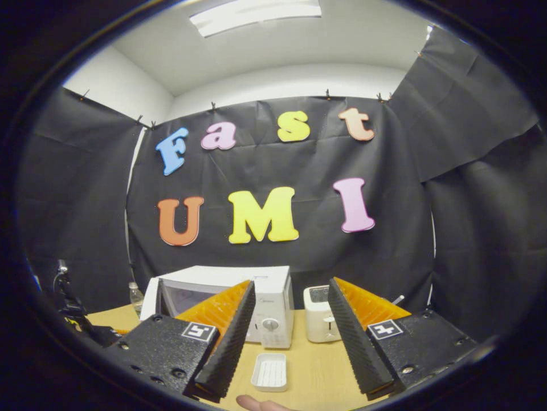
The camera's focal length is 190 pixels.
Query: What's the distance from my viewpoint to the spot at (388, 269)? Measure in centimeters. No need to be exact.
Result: 76 centimeters.
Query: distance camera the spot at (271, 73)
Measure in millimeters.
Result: 1483 millimeters.
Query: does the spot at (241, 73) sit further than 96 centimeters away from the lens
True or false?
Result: True.
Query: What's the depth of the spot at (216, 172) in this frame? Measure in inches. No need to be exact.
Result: 40 inches.
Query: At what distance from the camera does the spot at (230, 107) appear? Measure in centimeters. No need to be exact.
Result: 113 centimeters.
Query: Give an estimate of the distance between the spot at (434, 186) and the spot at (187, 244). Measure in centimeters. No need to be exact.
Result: 139 centimeters.
